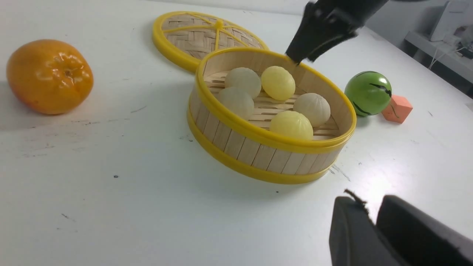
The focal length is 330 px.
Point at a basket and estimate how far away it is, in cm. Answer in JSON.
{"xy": [275, 158], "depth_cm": 37.3}
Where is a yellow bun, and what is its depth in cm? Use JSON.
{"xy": [278, 82], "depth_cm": 47.8}
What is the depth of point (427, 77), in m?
0.867
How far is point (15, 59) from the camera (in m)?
0.337
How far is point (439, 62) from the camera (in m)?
1.225
